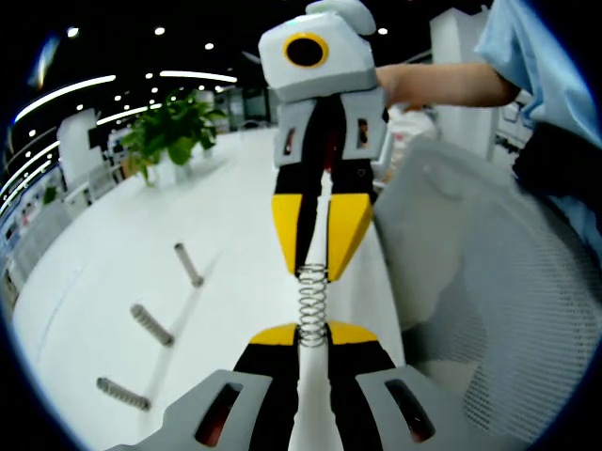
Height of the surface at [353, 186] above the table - 12.8 centimeters
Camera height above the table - 17.0 centimeters
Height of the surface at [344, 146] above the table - 14.5 centimeters
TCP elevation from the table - 5.5 centimeters
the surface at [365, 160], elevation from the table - 13.9 centimeters
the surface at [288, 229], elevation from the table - 10.5 centimeters
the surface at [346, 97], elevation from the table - 17.7 centimeters
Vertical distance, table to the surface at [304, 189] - 12.2 centimeters
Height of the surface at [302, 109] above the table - 16.8 centimeters
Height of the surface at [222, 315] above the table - 0.0 centimeters
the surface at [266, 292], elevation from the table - 0.0 centimeters
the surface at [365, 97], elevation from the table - 17.8 centimeters
